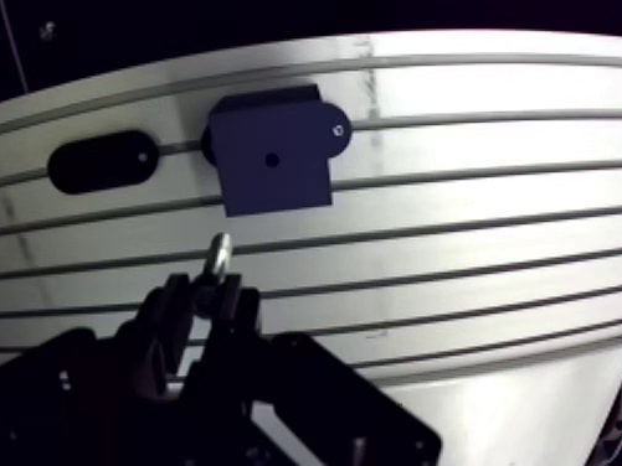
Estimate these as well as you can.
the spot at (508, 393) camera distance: 504 millimetres
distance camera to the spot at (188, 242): 416 millimetres
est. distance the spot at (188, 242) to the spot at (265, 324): 111 millimetres
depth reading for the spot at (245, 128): 303 millimetres
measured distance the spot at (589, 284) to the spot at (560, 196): 121 millimetres
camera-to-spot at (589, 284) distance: 452 millimetres
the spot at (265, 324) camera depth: 457 millimetres
